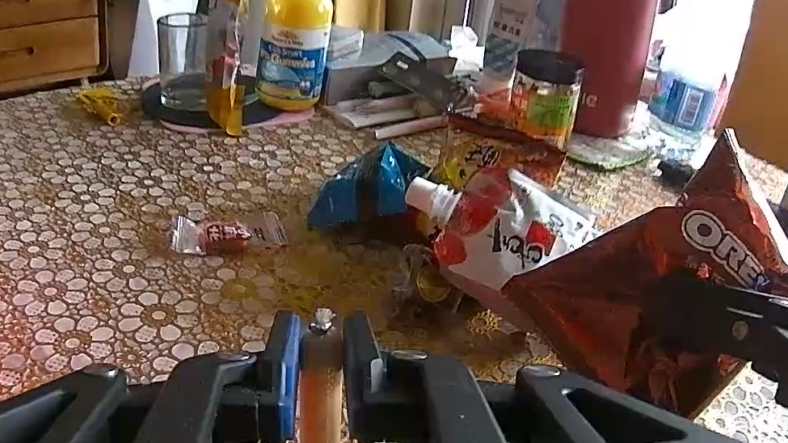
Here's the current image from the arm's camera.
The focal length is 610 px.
(1) When passing the tan sausage stick at pixel column 322, row 411 over to the jar at pixel column 549, row 100, does the object travel leftward in the photo?
Solution: no
(2) In the camera image, which way does the gripper travel when it goes straight from the yellow-capped bottle at pixel column 298, row 48 over to the jar at pixel column 549, row 100: right or left?
Solution: right
(3) If pixel size alone were used to judge real size, would that method overestimate or underestimate the tan sausage stick at pixel column 322, row 411 relative to the jar at pixel column 549, row 100?
Solution: overestimate
